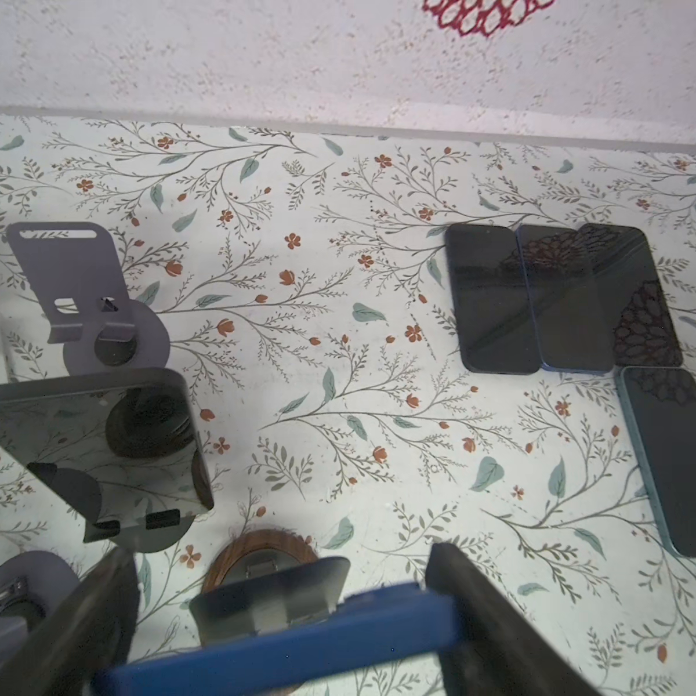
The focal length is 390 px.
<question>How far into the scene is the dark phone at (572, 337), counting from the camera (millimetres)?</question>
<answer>approximately 355 millimetres</answer>
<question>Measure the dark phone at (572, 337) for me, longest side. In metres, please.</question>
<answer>approximately 0.143 metres</answer>
